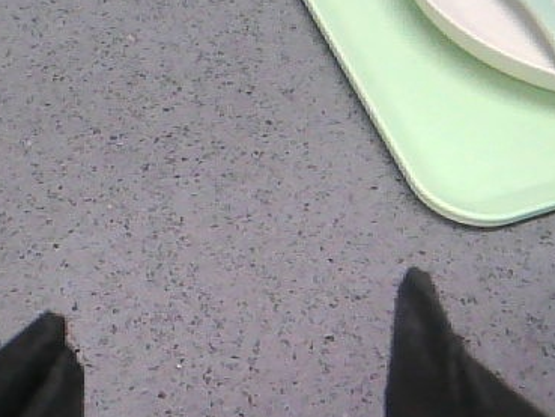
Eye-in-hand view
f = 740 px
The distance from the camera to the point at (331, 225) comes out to 34 centimeters.
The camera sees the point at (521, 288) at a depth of 33 centimeters.
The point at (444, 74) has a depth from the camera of 39 centimeters.
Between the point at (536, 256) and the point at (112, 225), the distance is 19 centimeters.
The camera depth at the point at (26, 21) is 40 centimeters.
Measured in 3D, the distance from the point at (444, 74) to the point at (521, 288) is 13 centimeters.
